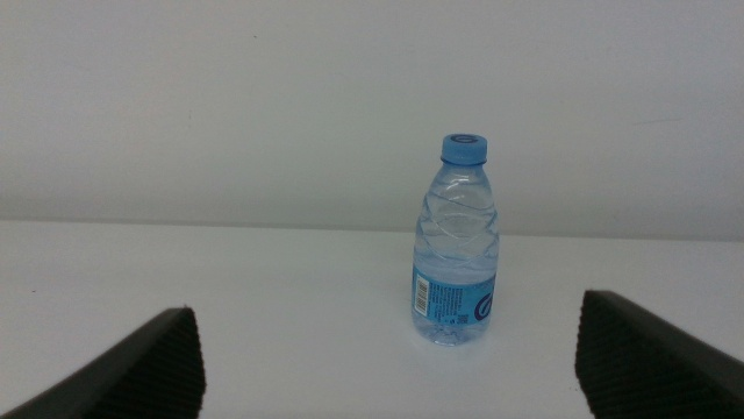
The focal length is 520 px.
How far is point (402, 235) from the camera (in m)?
0.615
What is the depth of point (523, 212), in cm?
65.7
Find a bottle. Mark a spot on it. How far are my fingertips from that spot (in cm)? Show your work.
Where the fingertips would meet: at (396, 353), depth ~ 11.9 cm
Bottle: at (456, 249), depth ~ 37.0 cm
Forward = object depth - fingertip depth = 37.0 - 11.9 = 25.1 cm
Right of the fingertips ~ 5.8 cm
Down from the fingertips ~ -0.5 cm
Total distance = sqrt(forward**2 + right**2 + down**2) = sqrt(25.1**2 + 5.8**2 + (-0.5)**2) = 25.8 cm
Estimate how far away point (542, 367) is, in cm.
41.2
